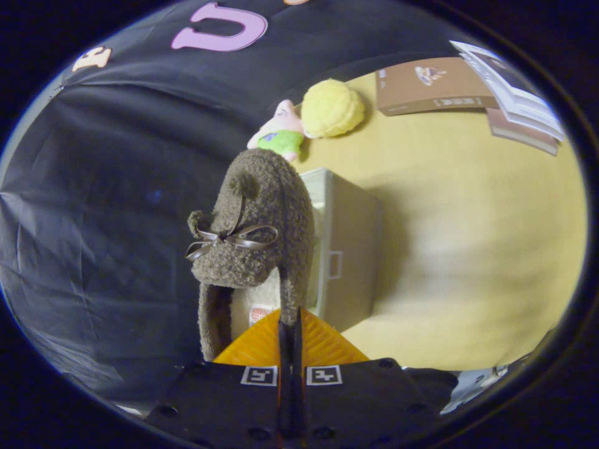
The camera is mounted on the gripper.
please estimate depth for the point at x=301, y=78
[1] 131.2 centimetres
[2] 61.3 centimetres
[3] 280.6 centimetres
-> [2]
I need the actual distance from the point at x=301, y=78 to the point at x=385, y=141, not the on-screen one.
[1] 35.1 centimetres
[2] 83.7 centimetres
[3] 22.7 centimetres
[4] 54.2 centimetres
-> [4]
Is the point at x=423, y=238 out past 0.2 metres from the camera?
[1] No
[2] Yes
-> [2]
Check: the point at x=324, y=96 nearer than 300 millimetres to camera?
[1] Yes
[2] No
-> [2]
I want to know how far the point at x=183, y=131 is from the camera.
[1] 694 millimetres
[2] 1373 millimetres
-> [1]
